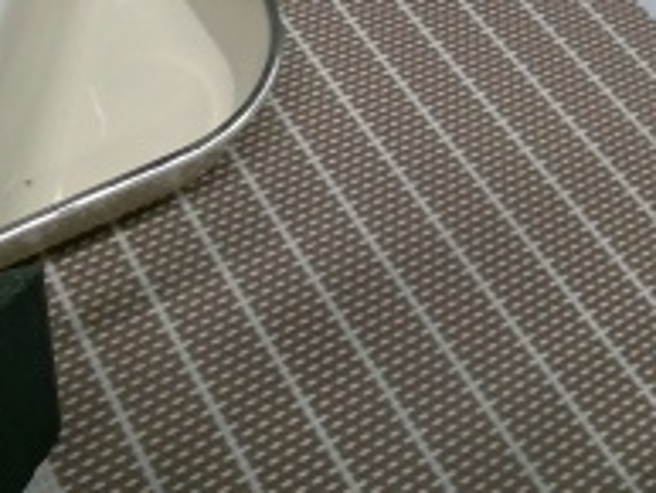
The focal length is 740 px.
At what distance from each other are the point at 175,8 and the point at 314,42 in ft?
0.10

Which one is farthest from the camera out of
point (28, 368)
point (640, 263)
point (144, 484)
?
point (640, 263)

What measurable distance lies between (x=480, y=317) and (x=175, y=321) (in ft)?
0.17

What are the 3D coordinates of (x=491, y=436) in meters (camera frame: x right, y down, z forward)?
(0.026, 0.031, 0.118)

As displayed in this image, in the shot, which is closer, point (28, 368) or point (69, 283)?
point (28, 368)

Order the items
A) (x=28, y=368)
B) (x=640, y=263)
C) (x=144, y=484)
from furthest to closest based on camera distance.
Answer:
(x=640, y=263) > (x=144, y=484) > (x=28, y=368)

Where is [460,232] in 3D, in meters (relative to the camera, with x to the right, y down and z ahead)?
(0.025, -0.003, 0.136)

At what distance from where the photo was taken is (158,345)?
0.12 meters

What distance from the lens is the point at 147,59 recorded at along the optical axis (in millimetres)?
148

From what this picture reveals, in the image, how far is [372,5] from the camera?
16.3 cm

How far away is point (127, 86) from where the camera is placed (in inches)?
5.67

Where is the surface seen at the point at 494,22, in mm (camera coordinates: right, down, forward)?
(37, -50, 163)

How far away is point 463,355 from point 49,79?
0.09 metres

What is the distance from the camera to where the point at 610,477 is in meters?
0.12

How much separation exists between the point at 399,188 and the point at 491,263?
0.02 metres

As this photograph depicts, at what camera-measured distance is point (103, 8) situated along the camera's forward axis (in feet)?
0.50

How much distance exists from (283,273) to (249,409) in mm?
25

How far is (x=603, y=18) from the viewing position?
0.17 metres

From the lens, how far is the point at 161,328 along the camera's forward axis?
4.87 inches

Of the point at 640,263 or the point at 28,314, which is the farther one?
the point at 640,263

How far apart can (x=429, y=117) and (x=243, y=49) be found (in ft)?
0.13

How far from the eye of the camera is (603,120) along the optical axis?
0.15 metres

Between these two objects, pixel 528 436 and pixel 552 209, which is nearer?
pixel 528 436
